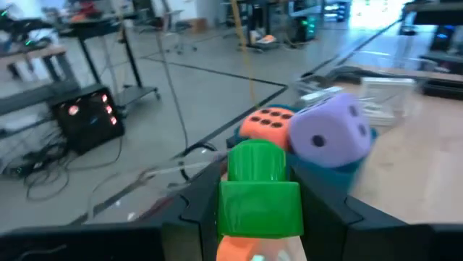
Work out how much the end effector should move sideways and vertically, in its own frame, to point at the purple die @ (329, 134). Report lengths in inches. Right 4.2in, down 1.7in.
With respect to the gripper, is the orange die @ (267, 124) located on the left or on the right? Right.
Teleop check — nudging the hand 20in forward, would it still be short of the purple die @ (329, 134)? No.
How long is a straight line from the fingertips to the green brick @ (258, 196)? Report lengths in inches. Approximately 1.0in.
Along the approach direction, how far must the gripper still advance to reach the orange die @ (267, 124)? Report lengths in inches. Approximately 9.8in.
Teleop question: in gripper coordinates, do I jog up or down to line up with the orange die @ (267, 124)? Down.
